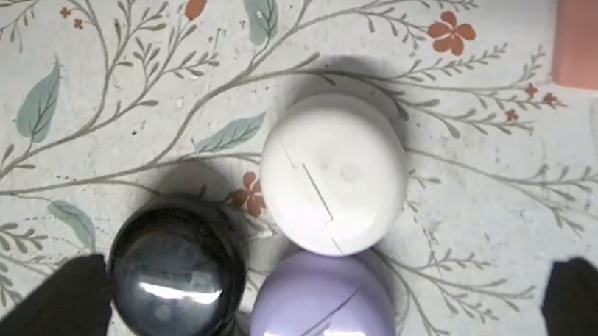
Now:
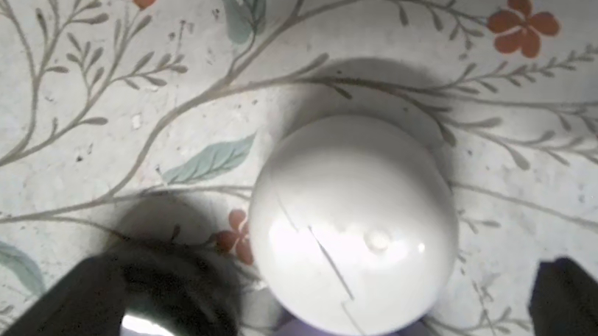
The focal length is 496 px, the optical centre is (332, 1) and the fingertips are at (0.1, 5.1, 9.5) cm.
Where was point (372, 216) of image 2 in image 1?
[347, 158]
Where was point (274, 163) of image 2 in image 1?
[278, 127]
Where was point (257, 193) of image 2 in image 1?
[265, 152]
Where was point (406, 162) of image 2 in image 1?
[372, 124]
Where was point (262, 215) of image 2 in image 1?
[269, 165]
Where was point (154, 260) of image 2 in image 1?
[188, 205]
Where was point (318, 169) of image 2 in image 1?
[310, 127]
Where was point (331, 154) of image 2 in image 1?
[320, 116]
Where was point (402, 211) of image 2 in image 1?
[368, 157]
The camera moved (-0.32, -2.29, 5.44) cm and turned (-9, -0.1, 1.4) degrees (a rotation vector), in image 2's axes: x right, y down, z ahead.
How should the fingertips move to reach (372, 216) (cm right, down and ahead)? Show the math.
Match in image 1: (347, 158)
Lens distortion: small
With the camera's turn undone = (347, 158) rotated by (9, 0.1, -1.4) degrees = (350, 75)
Disparity in y = 75 - 216 = -141 px
Pixels from centre = 75 - 1 = 74 px
Depth = (focal length * move down - pixels from centre * move ahead) / disparity = (496 * (-2.29) - 74 * 5.44) / (-141) = (-1135.84 - 402.56) / (-141) = -1538.4 / (-141) = 10.9 cm
Right of the camera ≈ 0.9 cm
Down from the camera ≈ 4.4 cm
From the fingertips = (right, down, depth) - fingertips = (0.9, 4.4, 10.9) - (0.1, 5.1, 9.5) = (0.8, -0.7, 1.4) cm
Would the fingertips close on that exact spot? no
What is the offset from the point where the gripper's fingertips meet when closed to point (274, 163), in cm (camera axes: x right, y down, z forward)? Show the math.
Match in image 1: (278, 127)
Lens distortion: small
With the camera's turn undone = (278, 127) rotated by (9, 0.1, -1.4) degrees = (282, 48)
Disparity in y = 48 - 163 = -115 px
Pixels from centre = 48 - 1 = 47 px
Depth = (focal length * move down - pixels from centre * move ahead) / disparity = (496 * (-2.29) - 47 * 5.44) / (-115) = (-1135.84 - 255.68) / (-115) = -1391.52 / (-115) = 12.1 cm
Right of the camera ≈ -1.4 cm
Down from the camera ≈ 3.7 cm
From the fingertips = (right, down, depth) - fingertips = (-1.4, 3.7, 12.1) - (0.1, 5.1, 9.5) = (-1.5, -1.4, 2.6) cm
Would the fingertips close on that exact spot? no
